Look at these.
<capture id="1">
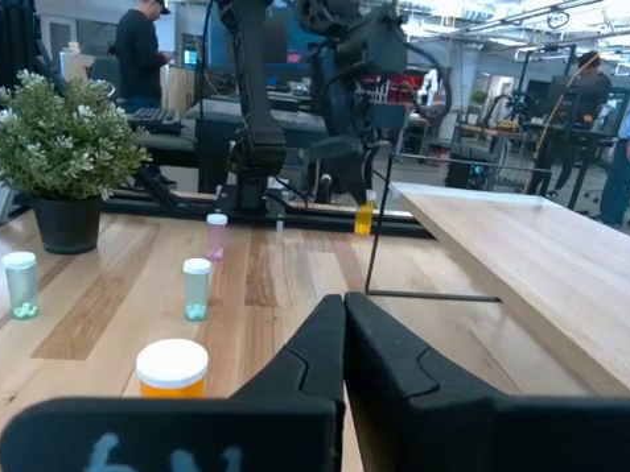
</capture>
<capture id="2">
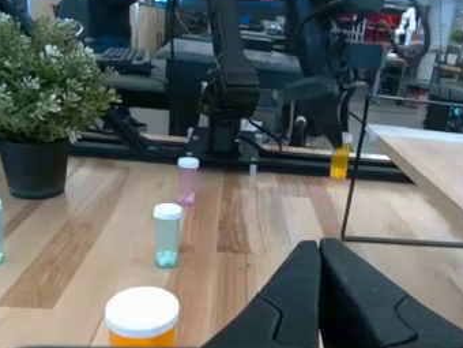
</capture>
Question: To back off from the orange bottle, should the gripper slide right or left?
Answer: Right

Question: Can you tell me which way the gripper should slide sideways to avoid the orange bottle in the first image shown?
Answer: Right

